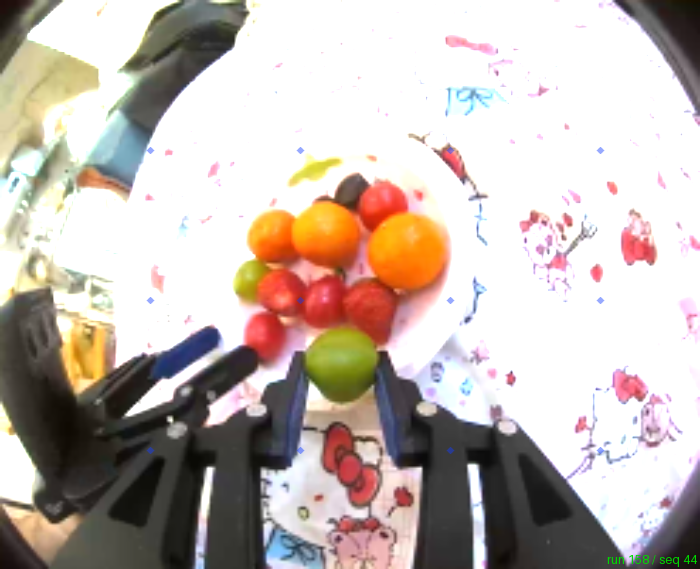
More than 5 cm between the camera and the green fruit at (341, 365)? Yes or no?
Yes.
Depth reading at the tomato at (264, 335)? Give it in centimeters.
The camera is 17.4 cm from the tomato at (264, 335).
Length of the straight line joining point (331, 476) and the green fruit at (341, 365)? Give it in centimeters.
About 10.0 cm, straight-line.
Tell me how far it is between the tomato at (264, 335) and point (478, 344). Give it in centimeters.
About 13.1 cm.
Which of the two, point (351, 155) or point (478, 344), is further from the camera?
Point (351, 155), I'd say.
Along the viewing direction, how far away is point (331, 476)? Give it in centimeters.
Roughly 14.5 cm from the viewpoint.
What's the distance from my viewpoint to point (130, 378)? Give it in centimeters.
Maybe 13.2 cm.
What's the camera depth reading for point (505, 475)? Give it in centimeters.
Around 4.5 cm.
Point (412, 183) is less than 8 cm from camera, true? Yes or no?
No.
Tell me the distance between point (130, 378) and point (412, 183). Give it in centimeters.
roughly 22.9 cm
